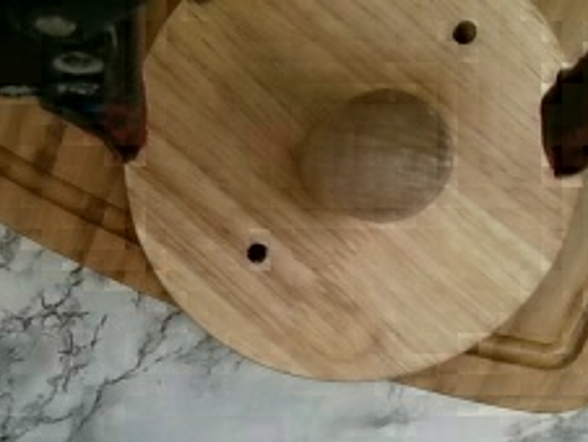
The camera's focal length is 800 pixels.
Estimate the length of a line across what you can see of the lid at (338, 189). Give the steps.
Real span ≈ 13.3 cm
Edge pixels: (128, 189), (576, 189)
Span in pixels = 576 - 128 = 448 px
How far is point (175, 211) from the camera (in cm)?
24.7
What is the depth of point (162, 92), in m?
0.24
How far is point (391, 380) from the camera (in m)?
0.29
